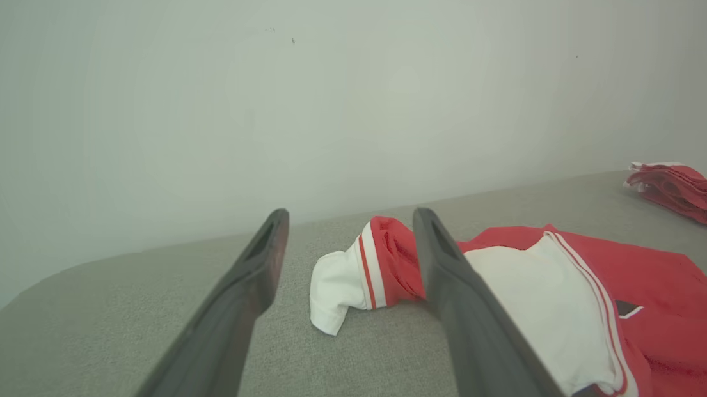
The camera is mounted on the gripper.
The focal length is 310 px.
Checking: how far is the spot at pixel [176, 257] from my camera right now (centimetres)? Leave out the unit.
38.2
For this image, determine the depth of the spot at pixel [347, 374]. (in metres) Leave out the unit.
0.231
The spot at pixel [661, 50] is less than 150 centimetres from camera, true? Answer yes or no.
yes
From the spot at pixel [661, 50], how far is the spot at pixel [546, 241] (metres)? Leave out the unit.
0.742
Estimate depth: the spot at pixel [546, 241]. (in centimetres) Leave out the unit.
29.0
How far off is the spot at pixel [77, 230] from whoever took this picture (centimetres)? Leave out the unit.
50.2
